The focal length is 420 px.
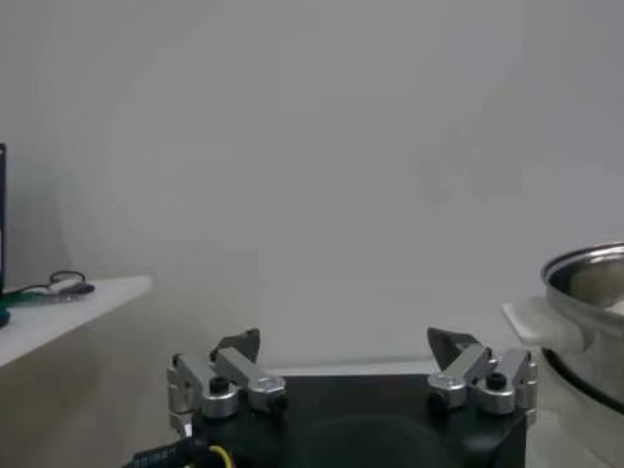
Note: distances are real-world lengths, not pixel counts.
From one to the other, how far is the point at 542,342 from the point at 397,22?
0.536 meters

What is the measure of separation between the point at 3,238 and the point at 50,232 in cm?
9.6

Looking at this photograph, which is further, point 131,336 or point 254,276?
point 131,336

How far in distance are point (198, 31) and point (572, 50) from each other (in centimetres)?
59.8

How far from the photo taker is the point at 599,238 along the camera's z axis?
0.641 metres

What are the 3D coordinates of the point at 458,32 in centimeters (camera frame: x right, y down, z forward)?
(22.6, -31.1, 63.8)

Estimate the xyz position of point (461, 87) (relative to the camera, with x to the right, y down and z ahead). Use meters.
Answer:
(0.235, -0.230, 0.649)

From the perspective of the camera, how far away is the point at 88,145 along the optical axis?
78.9cm

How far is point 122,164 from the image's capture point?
0.781m

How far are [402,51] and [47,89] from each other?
25.66 inches

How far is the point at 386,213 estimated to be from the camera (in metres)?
0.700

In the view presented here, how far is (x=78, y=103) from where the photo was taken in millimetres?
782

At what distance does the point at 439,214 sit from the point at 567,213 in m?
0.198

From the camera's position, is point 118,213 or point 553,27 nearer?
point 553,27

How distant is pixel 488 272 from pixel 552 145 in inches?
8.72

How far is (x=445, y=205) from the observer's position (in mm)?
681

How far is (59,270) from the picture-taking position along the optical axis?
83.6cm

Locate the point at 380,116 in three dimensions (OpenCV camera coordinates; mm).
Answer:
(112, -191, 680)

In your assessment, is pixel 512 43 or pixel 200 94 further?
pixel 200 94

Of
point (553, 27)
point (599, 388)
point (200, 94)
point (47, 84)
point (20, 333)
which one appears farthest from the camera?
point (47, 84)

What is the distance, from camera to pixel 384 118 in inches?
26.75

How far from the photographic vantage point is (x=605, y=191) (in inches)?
24.78

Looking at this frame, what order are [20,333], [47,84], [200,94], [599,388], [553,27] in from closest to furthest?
[599,388], [20,333], [553,27], [200,94], [47,84]
